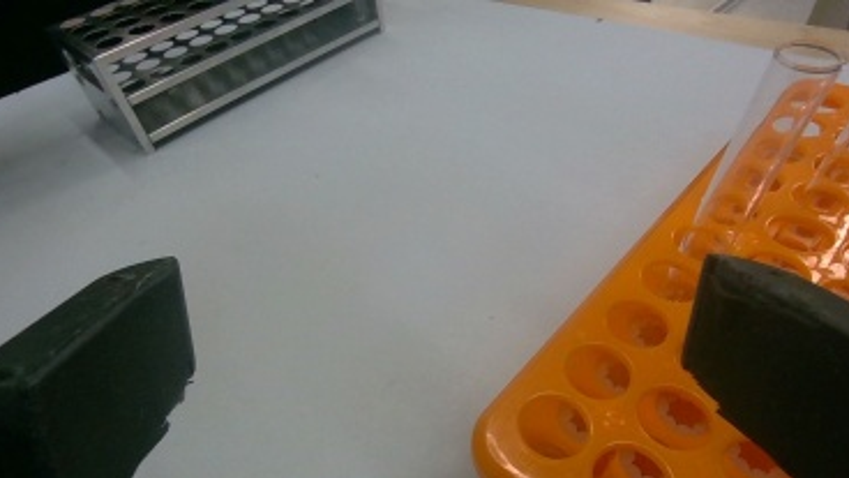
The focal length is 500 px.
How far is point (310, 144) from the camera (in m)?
0.35
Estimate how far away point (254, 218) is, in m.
0.30
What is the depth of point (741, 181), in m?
0.15
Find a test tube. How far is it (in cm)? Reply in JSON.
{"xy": [799, 75], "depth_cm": 12.0}
